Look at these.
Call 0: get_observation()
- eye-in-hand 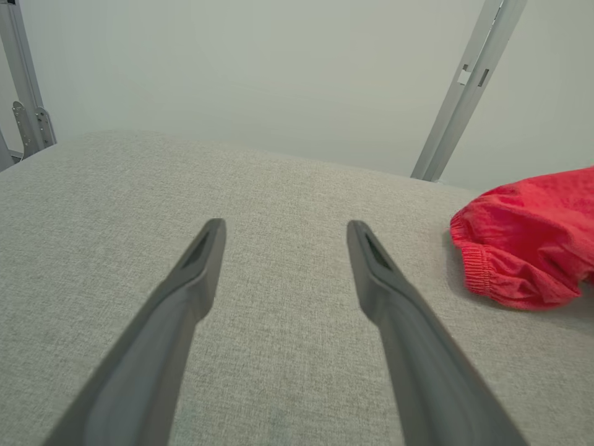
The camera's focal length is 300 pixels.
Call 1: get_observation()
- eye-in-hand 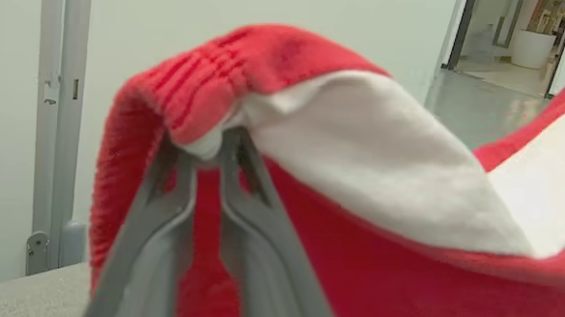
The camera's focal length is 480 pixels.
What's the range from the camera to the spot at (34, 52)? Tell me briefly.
I'd say 616 mm.
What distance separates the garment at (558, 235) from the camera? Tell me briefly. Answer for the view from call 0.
I'd estimate 229 mm.
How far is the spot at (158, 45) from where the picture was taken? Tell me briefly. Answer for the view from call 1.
Around 757 mm.
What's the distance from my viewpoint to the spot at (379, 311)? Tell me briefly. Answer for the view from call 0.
79 mm.
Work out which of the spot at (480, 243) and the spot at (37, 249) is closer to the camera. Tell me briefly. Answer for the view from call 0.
Pretty sure it's the spot at (37, 249).
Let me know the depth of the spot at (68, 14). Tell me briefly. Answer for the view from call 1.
Maybe 631 mm.
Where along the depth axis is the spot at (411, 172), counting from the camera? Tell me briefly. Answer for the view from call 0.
Looks like 754 mm.
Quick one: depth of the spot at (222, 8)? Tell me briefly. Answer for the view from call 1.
Its depth is about 821 mm.
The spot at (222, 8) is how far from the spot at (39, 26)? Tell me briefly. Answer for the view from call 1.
333 mm or so.
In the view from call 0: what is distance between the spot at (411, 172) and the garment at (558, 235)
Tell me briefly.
About 549 mm, straight-line.
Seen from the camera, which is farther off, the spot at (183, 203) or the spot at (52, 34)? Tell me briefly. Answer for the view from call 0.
The spot at (52, 34) is more distant.
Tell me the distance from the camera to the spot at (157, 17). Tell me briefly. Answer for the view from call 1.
It's roughly 737 mm from the lens.
